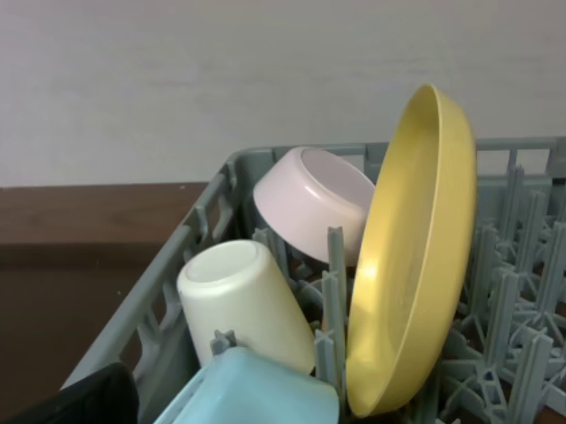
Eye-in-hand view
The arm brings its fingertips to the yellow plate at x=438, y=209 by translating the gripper 3.5 centimetres to the right, 1.3 centimetres up and 8.3 centimetres forward.
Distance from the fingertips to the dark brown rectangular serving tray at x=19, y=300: 43.4 centimetres.
